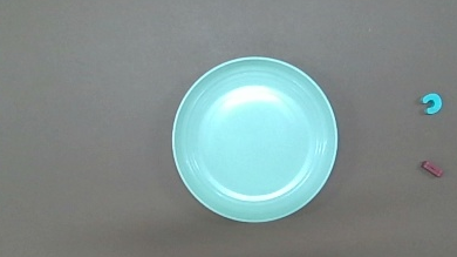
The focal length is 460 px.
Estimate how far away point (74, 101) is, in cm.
56.0
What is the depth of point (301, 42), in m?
0.549
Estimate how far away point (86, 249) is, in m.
0.590
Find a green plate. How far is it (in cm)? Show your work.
Pixel: (254, 128)
Endpoints: (172, 139), (336, 139)
Span in pixels = 336 - 172 = 164 px
Actual span ≈ 19.6 cm
Distance = focal length · actual span / span in pixels = 460 · 19.6 / 164 = 55.0 cm
